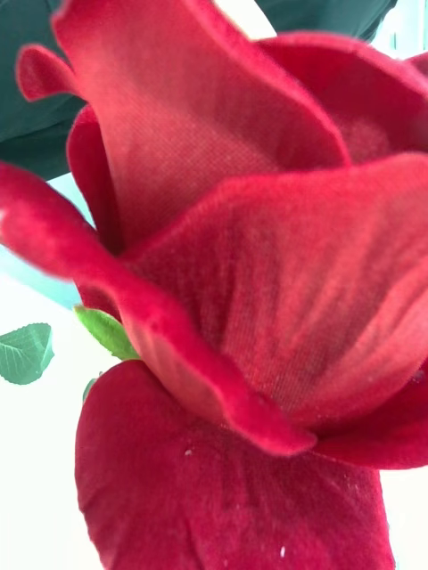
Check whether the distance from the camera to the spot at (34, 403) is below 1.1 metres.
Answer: Yep
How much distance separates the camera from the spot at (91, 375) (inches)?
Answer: Roughly 23.6 inches from the viewpoint.
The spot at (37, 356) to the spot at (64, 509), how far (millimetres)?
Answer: I get 214 millimetres.
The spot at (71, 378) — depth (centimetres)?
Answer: Close to 55.7 centimetres.
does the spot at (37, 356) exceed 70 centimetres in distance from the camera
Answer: Nope
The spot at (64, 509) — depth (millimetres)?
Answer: Looks like 475 millimetres.
